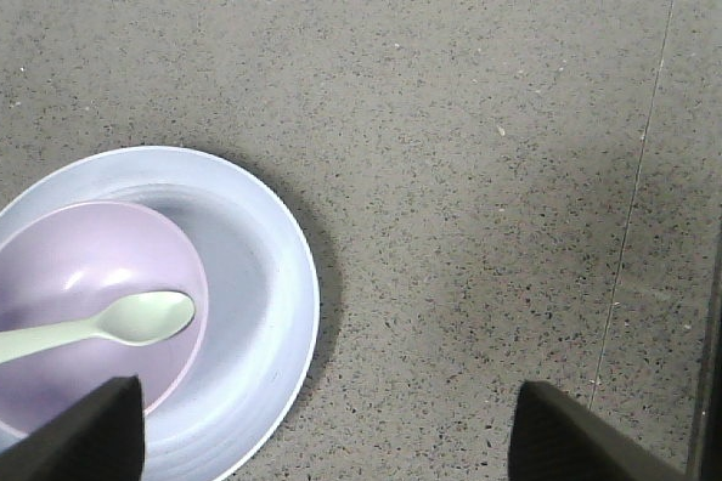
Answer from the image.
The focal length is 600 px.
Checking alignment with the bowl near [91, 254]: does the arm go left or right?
Easy: left.
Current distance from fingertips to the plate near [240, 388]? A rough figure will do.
241 millimetres in a straight line.
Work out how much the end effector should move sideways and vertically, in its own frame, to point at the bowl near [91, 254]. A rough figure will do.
To line the gripper up with the bowl near [91, 254] in its own frame, it should move 151 millimetres to the left and 57 millimetres down.
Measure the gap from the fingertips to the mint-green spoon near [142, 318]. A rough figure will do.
I'd put it at 270 millimetres.
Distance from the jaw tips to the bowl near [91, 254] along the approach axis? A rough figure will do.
About 263 millimetres along the axis.
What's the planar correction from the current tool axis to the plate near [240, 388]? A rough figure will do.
Move 53 millimetres to the left and 119 millimetres down.
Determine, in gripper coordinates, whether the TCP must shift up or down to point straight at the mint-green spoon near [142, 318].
The gripper should go down.
